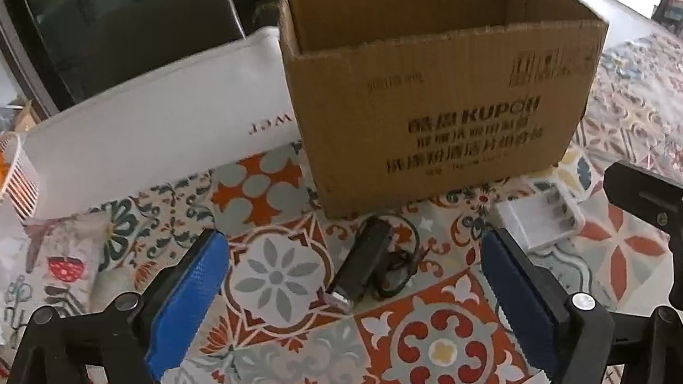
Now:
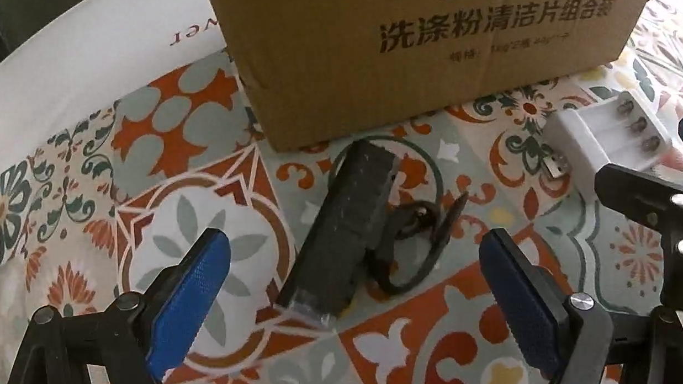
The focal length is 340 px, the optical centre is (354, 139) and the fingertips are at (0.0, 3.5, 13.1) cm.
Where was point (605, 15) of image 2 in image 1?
[538, 138]
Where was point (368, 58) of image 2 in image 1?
[380, 175]
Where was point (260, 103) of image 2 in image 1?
[322, 193]
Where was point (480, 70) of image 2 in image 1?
[448, 178]
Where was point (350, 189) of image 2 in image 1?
[366, 241]
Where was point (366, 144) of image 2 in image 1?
[377, 218]
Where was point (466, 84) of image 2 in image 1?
[440, 185]
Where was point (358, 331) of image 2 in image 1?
[364, 315]
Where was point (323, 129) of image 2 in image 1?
[356, 207]
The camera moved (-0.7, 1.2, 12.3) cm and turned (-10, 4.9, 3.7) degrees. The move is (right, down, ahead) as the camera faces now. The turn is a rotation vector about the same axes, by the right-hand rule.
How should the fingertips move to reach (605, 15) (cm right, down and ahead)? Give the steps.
In image 1: (538, 138)
Lens distortion: too large to triangulate
Depth by eye ≈ 13.8 cm
Right of the camera ≈ 13.7 cm
Down from the camera ≈ -6.8 cm
From the fingertips = (right, down, depth) - fingertips = (13.7, -6.8, 13.8) - (0.0, 3.5, 13.1) = (13.7, -10.3, 0.7) cm
If I closed now, would that point be between the fingertips? no
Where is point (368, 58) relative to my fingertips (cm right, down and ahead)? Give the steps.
In image 1: (380, 175)
Lens distortion: small
Without the rotation = (380, 175) rotated by (10, -4.9, -3.7) degrees = (351, 115)
Parallax in y = 115 - 58 = 57 px
Pixels from centre = 115 - 139 = -24 px
Depth = (focal length · move down - pixels from centre · move ahead) / parallax = (340 · 1.2 - (-24) · 12.3) / 57 = (408 - (-295.2)) / 57 = 703.2 / 57 = 12.3 cm
Right of the camera = (x - centre x) · depth / focal length = (368 - 354) · 12.3 / 340 = 0.5 cm
Down from the camera = (y - centre y) · depth / focal length = (58 - 139) · 12.3 / 340 = -2.9 cm
From the fingertips = (right, down, depth) - fingertips = (0.5, -2.9, 12.3) - (0.0, 3.5, 13.1) = (0.5, -6.4, -0.8) cm
If I closed now, would that point be between the fingertips? no
